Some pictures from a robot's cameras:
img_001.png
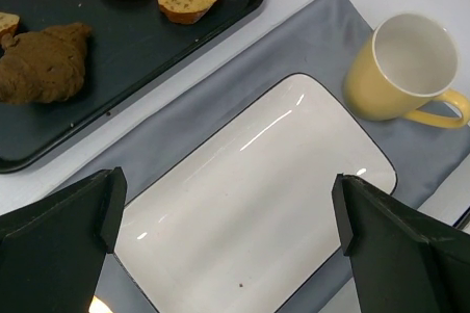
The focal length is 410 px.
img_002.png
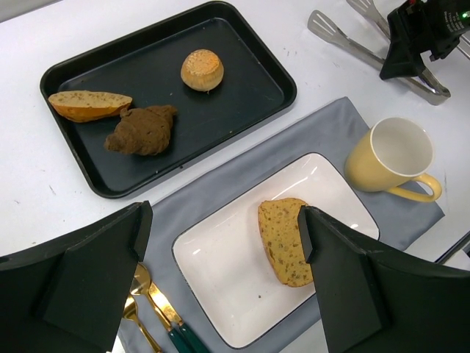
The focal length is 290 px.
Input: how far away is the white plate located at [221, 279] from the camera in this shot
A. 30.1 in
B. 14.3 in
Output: B.
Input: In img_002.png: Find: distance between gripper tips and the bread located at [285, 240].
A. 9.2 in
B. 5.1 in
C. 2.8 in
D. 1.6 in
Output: A.
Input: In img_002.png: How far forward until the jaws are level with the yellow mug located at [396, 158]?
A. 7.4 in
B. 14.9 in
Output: A.
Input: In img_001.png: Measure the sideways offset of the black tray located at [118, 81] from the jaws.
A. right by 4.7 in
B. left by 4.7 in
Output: B.
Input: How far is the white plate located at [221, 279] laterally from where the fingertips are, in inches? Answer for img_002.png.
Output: left by 0.5 in
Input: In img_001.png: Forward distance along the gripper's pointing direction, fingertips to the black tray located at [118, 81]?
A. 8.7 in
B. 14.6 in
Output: A.
